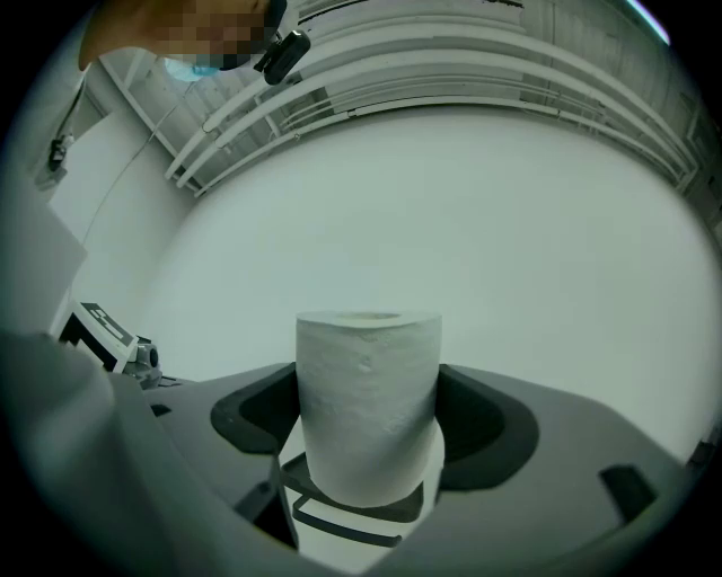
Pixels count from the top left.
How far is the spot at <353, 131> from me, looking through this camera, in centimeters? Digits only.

78.8

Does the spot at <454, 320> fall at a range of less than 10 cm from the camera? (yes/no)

No.

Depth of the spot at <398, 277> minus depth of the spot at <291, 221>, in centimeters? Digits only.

-19.2

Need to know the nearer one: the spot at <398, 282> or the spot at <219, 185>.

spot at <398, 282>

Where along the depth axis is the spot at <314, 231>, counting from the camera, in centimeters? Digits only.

48.4

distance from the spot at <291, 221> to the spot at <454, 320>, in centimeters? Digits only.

56.2

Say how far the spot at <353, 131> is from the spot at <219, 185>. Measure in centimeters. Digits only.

134.4

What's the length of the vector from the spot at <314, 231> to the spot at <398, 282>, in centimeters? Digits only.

30.0

